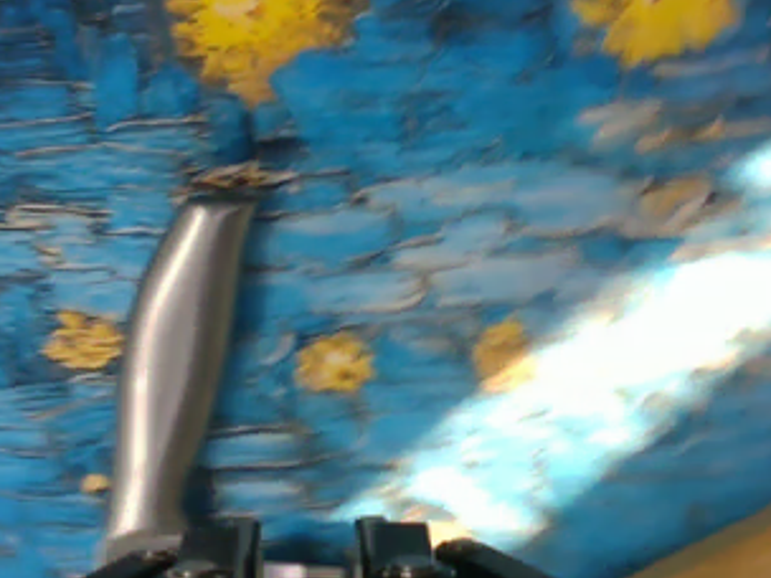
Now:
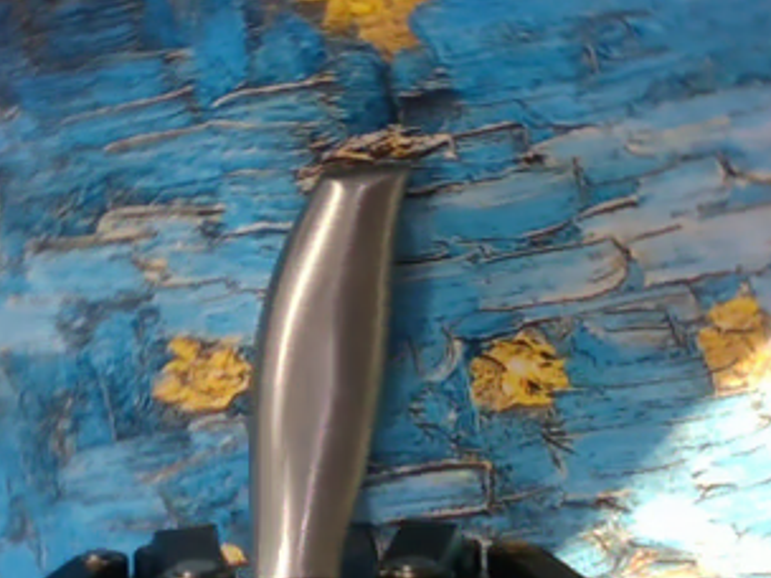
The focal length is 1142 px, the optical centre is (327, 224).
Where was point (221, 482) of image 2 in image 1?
[93, 426]
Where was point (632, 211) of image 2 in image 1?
[433, 248]
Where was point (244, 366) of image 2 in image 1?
[119, 337]
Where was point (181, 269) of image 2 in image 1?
[72, 257]
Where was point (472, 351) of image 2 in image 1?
[300, 343]
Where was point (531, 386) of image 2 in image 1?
[343, 375]
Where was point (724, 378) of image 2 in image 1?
[490, 383]
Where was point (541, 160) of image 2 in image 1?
[365, 202]
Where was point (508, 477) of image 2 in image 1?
[319, 442]
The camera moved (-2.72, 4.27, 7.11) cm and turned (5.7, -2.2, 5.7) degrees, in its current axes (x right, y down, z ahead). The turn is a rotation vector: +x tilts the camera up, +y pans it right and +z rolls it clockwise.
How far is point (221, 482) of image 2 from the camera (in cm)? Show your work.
Match in image 1: (93, 426)
Lens distortion: small
Corrected for the turn = (93, 426) rotated by (-5.7, 2.2, -5.7) degrees = (161, 564)
Disparity in y = 564 − 482 = 82 px
Pixels from centre = 564 − 224 = 340 px
Depth = (focal length × move down − pixels from centre × move ahead) ÷ disparity = (1142 × 4.27 − 340 × 7.11) ÷ 82 = (4876.34 − 2417.4) ÷ 82 = 2458.94 ÷ 82 = 30.0 cm
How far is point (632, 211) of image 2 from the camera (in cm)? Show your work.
Match in image 1: (433, 248)
Lens distortion: small
Corrected for the turn = (433, 248) rotated by (-5.7, 2.2, -5.7) degrees = (486, 349)
Disparity in x = 486 − 632 = -146 px
Pixels from centre = 486 − 327 = 159 px
Depth = (focal length × move right − pixels from centre × move ahead) ÷ disparity = (1142 × (-2.72) − 159 × 7.11) ÷ (-146) = (-3106.24 − 1130.49) ÷ (-146) = -4236.73 ÷ (-146) = 29.0 cm
